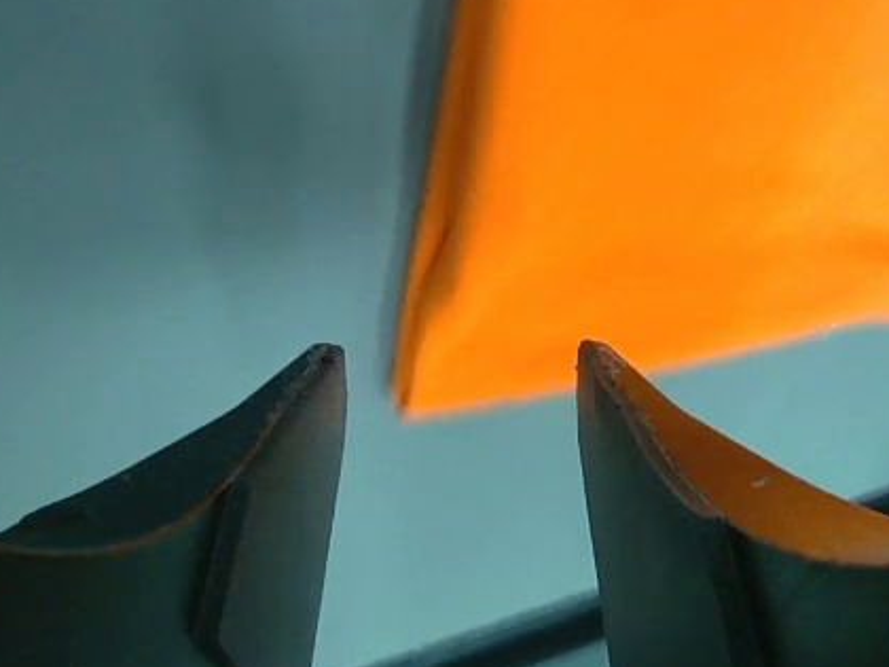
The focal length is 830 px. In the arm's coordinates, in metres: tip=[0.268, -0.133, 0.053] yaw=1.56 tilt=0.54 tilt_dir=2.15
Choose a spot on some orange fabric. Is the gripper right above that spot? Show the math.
Orange fabric: at (788, 39)
Going straight down, the gripper lands at: (378, 256)
Offset right in the image ≈ 0.091 m
Offset up in the image ≈ 0.039 m
Image right, in the arm's axes = (cos(yaw), sin(yaw)) = (cos(1.56), sin(1.56)) = (0.011, 1.000)
Image up, in the arm's axes = (-sin(yaw), cos(yaw)) = (-1.000, 0.011)
Move = offset right * image right + offset up * image up = 0.091 * (0.011, 1.000) + 0.039 * (-1.000, 0.011) = (-0.038, 0.091) m
Goal = tip + move = (0.268, -0.133) + (-0.038, 0.091) = (0.230, -0.042) m
Length of the move = sqrt((-0.038)^2 + 0.091^2) = 0.099 m
Lined up (within 0.02 m)? 0.099 >= 0.02, so no
